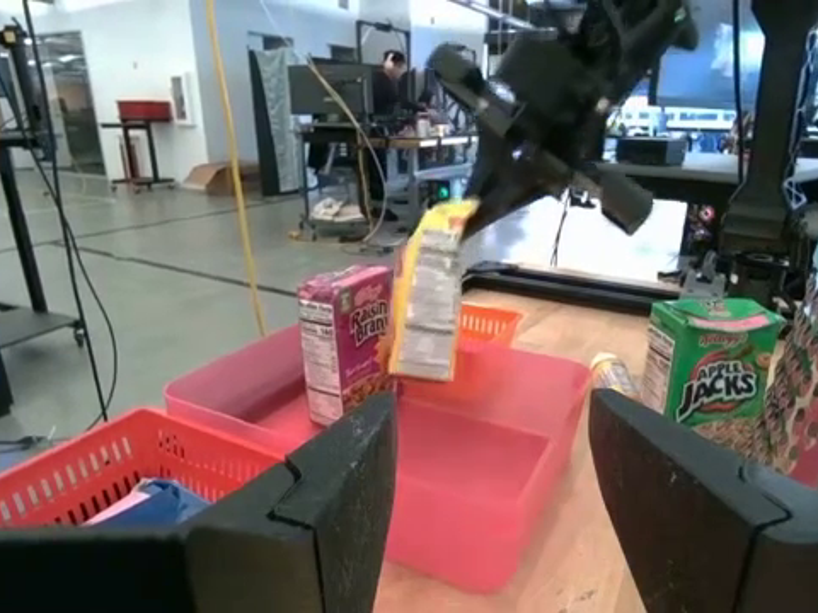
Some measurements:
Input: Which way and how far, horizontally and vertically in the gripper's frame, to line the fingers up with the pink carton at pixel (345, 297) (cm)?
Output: 7.8 left and 6.8 down
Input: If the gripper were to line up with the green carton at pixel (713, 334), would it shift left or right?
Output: right
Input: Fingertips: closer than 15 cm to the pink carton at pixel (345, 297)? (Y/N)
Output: N
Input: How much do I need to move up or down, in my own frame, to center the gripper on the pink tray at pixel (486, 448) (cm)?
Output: 18.7 down
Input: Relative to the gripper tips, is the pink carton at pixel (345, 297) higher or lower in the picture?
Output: higher
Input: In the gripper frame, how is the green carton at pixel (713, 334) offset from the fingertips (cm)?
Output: 16.6 right, 8.0 down and 23.3 forward
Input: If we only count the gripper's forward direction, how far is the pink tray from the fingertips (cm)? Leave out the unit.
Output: 26.4
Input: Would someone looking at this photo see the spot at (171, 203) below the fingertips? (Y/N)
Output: N
